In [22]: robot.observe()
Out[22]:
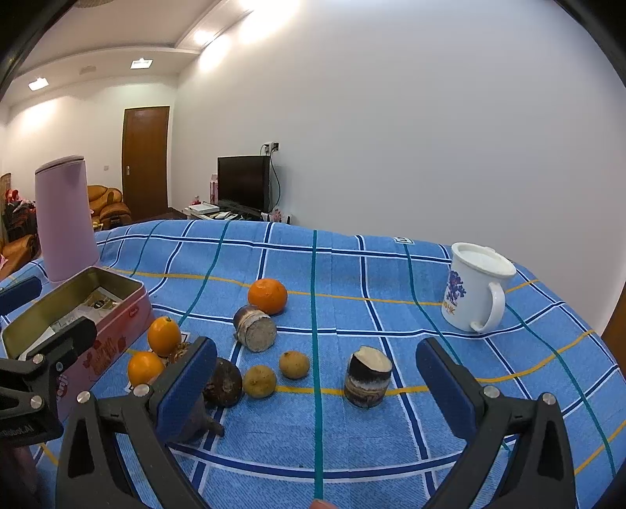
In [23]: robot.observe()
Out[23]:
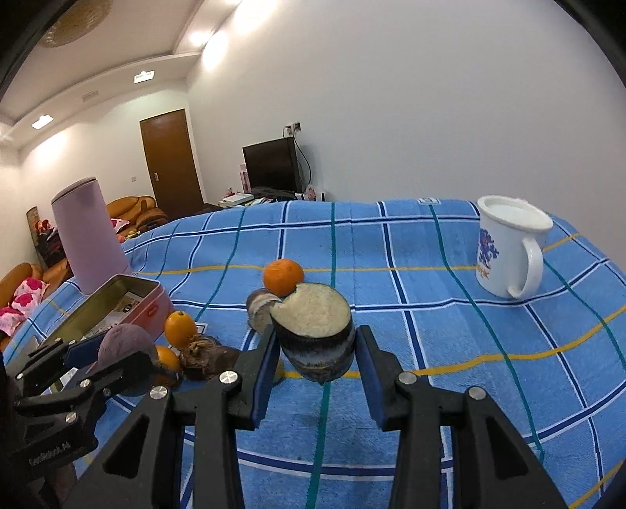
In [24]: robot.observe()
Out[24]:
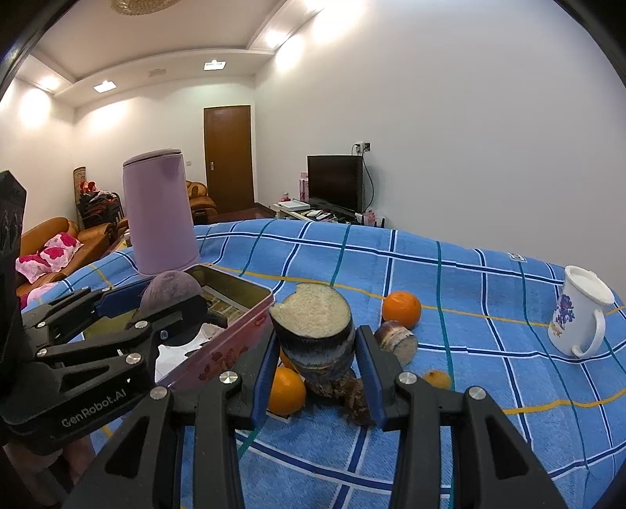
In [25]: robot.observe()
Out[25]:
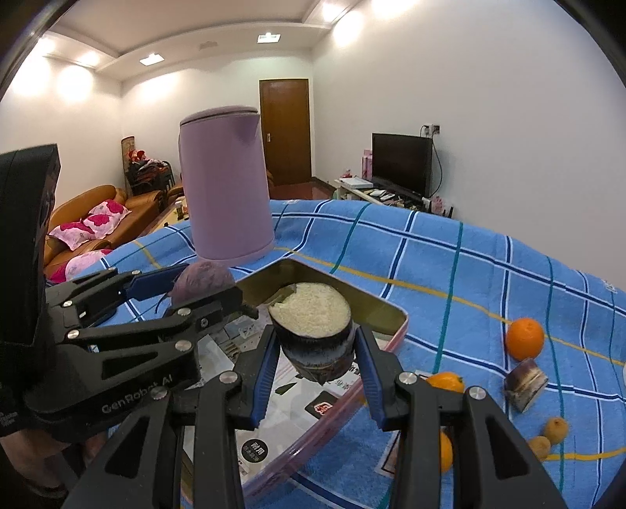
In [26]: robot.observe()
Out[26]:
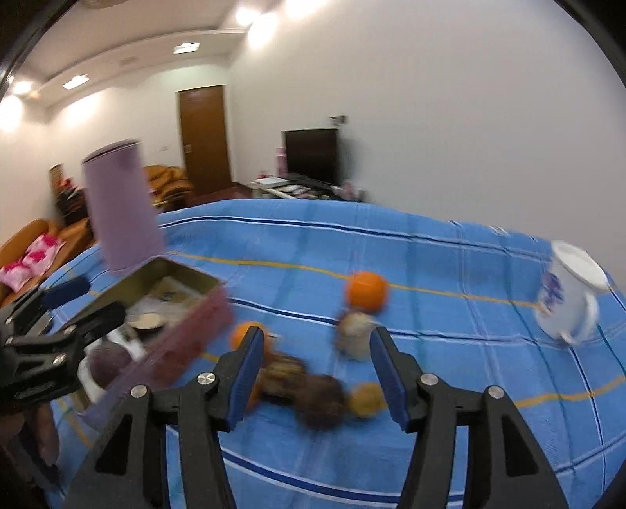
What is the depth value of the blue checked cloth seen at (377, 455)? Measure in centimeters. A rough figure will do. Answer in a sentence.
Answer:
I'd say 12 cm.
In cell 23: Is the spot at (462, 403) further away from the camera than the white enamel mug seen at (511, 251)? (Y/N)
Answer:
N.
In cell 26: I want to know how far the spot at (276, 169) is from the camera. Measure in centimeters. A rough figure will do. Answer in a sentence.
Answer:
The spot at (276, 169) sits about 263 cm away.
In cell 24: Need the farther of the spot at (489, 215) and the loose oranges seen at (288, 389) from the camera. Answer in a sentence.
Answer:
That's the spot at (489, 215).
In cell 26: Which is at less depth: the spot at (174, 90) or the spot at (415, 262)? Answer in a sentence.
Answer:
The closer one is the spot at (415, 262).
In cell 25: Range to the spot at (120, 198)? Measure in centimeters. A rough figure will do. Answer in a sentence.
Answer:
It's roughly 248 cm from the lens.
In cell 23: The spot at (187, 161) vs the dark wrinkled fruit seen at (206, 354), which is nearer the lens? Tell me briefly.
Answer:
Looks like the dark wrinkled fruit seen at (206, 354).
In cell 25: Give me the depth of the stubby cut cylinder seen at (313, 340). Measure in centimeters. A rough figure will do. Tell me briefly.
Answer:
9 cm.
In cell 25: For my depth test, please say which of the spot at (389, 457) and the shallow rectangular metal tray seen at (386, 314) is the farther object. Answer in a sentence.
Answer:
The farther one is the shallow rectangular metal tray seen at (386, 314).
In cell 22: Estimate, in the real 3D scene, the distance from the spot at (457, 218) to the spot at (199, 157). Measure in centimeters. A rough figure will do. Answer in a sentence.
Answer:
They're about 293 cm apart.
